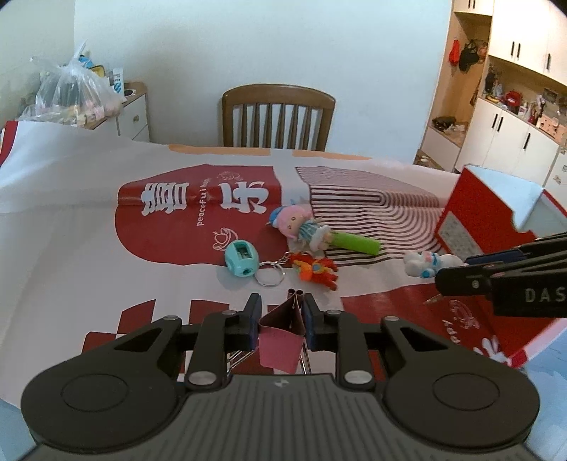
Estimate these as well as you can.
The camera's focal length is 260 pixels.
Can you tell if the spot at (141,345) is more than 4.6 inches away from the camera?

no

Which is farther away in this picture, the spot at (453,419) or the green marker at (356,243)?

the green marker at (356,243)

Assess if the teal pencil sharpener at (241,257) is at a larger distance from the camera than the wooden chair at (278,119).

no

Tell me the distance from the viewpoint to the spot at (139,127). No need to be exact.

33 inches

